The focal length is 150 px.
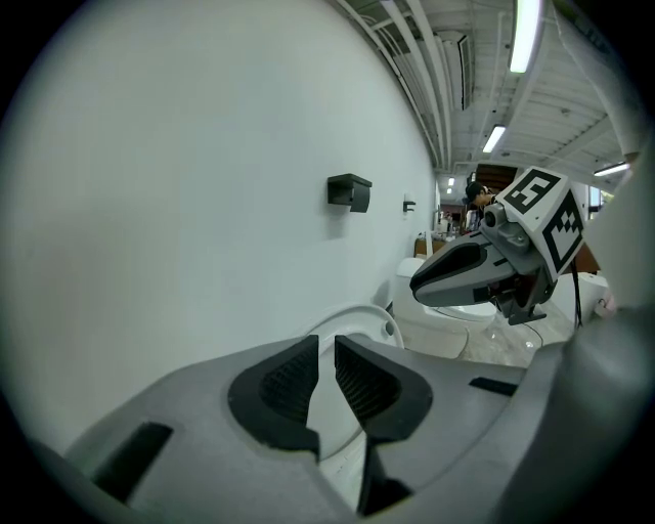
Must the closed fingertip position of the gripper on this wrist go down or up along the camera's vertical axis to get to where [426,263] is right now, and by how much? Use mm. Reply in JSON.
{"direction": "up", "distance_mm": 51}

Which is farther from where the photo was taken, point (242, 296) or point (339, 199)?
point (339, 199)

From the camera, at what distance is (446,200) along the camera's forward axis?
502.8cm

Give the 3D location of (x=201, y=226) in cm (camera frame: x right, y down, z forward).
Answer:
(-27.4, -7.6, 28.2)

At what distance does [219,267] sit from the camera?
328mm

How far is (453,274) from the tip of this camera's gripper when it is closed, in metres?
0.12

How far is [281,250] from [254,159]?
26.6 cm

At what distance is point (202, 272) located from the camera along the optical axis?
0.30 m

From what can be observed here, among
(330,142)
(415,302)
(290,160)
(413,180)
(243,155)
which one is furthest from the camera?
(413,180)

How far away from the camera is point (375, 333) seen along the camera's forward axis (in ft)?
0.88

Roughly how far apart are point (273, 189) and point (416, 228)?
218.6 cm

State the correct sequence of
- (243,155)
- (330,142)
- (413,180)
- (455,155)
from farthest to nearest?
(455,155)
(413,180)
(330,142)
(243,155)

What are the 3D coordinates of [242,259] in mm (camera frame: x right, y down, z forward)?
(-216, -5, 369)

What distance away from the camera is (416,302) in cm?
89.9

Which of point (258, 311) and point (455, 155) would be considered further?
point (455, 155)

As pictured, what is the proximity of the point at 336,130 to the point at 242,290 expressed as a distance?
69.1cm

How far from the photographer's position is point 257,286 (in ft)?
1.36

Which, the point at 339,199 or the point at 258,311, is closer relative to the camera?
the point at 258,311

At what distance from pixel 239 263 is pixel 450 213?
736.2 cm

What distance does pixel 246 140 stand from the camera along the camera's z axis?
0.31 m

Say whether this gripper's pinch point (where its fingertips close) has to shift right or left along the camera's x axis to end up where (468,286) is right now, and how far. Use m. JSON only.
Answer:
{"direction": "right", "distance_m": 0.117}

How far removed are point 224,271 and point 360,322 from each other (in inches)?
12.96

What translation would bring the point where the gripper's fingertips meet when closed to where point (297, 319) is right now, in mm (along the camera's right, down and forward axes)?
(-117, 166, 447)

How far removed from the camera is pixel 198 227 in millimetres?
277

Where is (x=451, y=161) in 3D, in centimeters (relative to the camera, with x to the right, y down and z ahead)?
(331.8, -266.0, 300.2)

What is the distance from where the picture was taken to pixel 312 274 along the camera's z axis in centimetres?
58.2

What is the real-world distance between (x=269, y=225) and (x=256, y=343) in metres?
0.36
